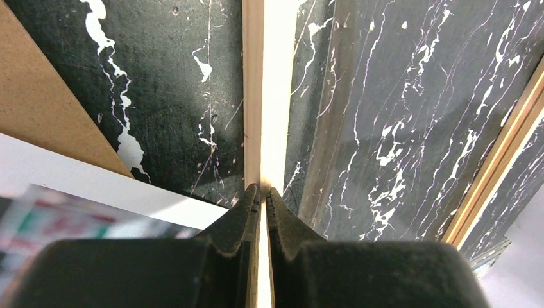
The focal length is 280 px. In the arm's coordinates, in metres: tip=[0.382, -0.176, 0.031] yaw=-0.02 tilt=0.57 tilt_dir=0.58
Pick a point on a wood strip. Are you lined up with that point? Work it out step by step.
Wood strip: pixel (527, 112)
Spot straight below the gripper: (250, 175)
Gap right in the picture ≈ 0.315 m
Gap up in the picture ≈ -0.020 m, ignoring height (the point only appears above the landing spot because of the viewpoint)
Picture right, in the arm's axes = (cos(yaw), sin(yaw)) = (cos(-0.02), sin(-0.02)) = (1.000, -0.020)
Picture up, in the arm's axes = (-sin(yaw), cos(yaw)) = (0.020, 1.000)
Move = gap right × picture right + gap up × picture up = 0.315 × (1.000, -0.020) + (-0.020) × (0.020, 1.000) = (0.315, -0.026) m
Goal = tip + move = (0.382, -0.176) + (0.315, -0.026) = (0.697, -0.202) m
Distance to move = √(0.315² + (-0.026)²) = 0.316 m
Lined up (within 0.02 m)? 0.316 ≥ 0.02, so no
